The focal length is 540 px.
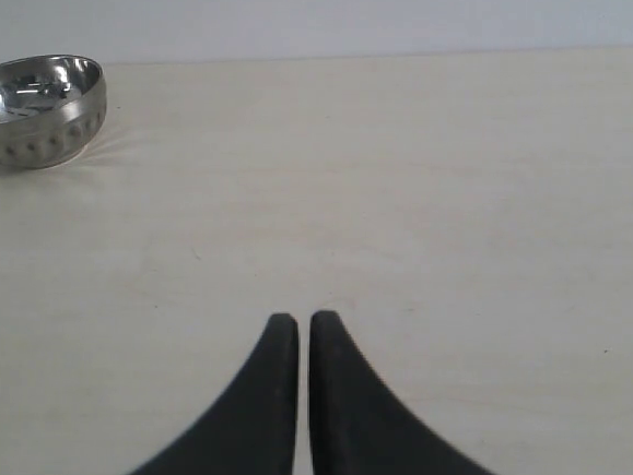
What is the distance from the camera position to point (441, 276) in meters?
0.36

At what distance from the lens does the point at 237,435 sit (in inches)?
2.84

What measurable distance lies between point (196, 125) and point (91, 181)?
119 millimetres

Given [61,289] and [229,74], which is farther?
[229,74]

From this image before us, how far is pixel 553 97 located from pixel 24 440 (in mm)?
523

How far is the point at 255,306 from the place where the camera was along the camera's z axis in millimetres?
345

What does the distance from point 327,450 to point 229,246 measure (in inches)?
12.67

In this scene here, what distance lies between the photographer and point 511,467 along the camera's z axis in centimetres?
26.3

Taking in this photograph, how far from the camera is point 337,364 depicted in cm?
9.3

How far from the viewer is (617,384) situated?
29.4 centimetres

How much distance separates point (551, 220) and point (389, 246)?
12.1cm

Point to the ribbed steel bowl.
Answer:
[32,109]

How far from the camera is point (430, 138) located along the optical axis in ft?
1.61

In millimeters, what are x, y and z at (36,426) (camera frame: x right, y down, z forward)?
(-147, 99, 289)

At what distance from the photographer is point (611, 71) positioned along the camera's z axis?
576 mm

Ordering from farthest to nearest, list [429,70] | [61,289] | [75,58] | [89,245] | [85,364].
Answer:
[429,70], [75,58], [89,245], [61,289], [85,364]

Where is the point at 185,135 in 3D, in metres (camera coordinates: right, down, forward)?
(-0.127, -0.098, 0.514)

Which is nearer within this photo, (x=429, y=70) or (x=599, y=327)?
(x=599, y=327)
